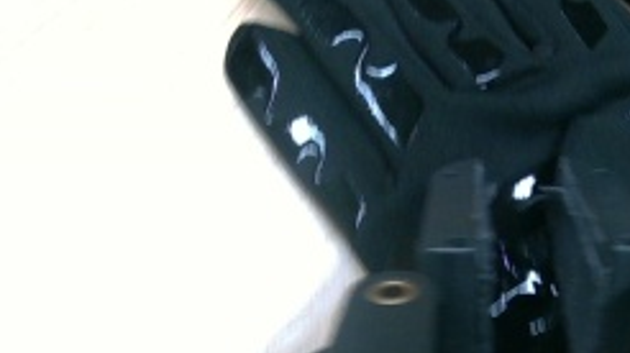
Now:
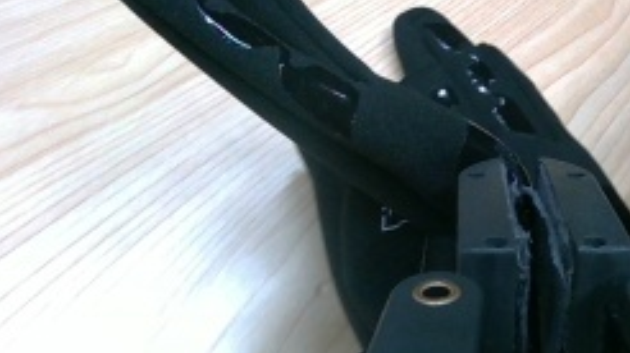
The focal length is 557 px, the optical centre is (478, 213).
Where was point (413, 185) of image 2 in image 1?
moved
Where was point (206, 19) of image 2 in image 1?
moved
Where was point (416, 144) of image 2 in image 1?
moved
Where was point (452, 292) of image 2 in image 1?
on the gripper
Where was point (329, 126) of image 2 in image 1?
moved
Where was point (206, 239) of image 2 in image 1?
out of view
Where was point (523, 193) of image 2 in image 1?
on the gripper
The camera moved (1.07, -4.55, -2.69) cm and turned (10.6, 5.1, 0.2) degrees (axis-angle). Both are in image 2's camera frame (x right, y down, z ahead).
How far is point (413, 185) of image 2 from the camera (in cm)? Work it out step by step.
Match in image 1: it moved, so can't triangulate
Depth ≈ 11.6 cm
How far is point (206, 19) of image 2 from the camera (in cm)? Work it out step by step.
Match in image 1: it moved, so can't triangulate
Depth ≈ 10.5 cm
